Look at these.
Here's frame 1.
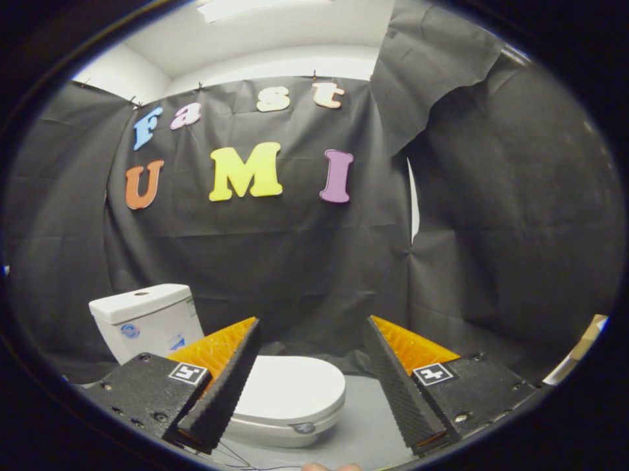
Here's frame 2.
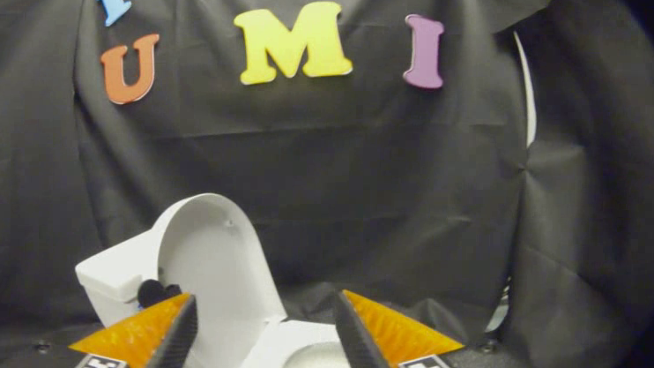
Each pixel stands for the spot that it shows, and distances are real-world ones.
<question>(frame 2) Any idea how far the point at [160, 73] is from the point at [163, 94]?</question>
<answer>11.3 cm.</answer>
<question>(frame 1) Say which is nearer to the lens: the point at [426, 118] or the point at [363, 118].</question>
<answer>The point at [426, 118].</answer>
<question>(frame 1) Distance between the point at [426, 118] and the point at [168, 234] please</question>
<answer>146.3 cm.</answer>
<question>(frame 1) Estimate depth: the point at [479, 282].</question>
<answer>52.3 cm.</answer>
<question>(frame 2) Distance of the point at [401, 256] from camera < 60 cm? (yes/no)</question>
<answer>No.</answer>
